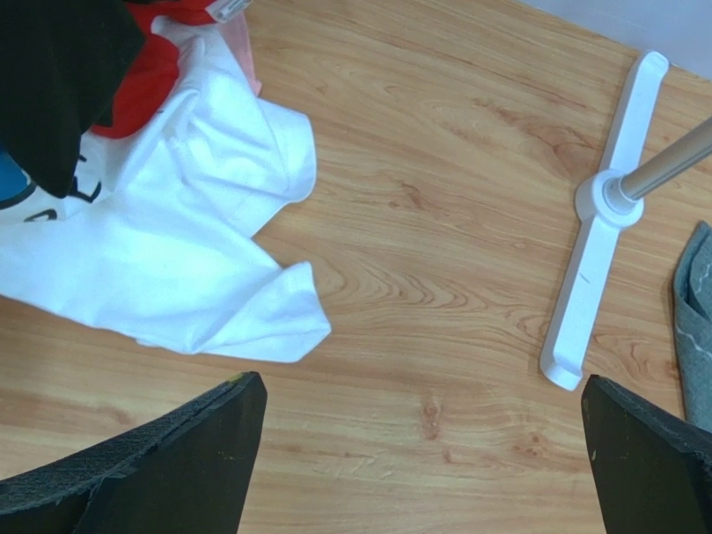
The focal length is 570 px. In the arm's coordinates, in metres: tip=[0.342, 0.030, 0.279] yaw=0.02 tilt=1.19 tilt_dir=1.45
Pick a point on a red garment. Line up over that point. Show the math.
Red garment: pixel (153, 72)
Spot straight below the gripper: (291, 449)
Offset right in the image ≈ -0.106 m
Offset up in the image ≈ 0.200 m
Image right, in the arm's axes = (cos(yaw), sin(yaw)) = (cos(0.02), sin(0.02)) = (1.000, 0.020)
Image up, in the arm's axes = (-sin(yaw), cos(yaw)) = (-0.020, 1.000)
Move = offset right × image right + offset up × image up = -0.106 × (1.000, 0.020) + 0.200 × (-0.020, 1.000) = (-0.110, 0.198) m
Goal = tip + move = (0.342, 0.030) + (-0.110, 0.198) = (0.232, 0.228) m
Length of the move = √((-0.110)² + 0.198²) = 0.227 m
Already lined up (within 0.02 m)? 0.227 ≥ 0.02, so no
